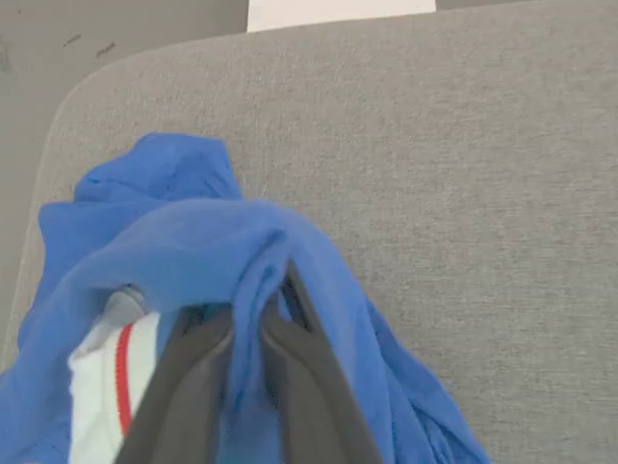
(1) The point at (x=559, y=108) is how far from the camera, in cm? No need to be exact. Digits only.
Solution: 29
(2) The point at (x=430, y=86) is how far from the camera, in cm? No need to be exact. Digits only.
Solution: 30
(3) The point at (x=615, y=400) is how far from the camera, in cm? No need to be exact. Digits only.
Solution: 24
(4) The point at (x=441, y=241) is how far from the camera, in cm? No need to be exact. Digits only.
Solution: 27
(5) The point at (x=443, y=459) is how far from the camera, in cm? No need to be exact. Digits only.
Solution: 21
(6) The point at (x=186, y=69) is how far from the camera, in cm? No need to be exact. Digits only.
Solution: 34
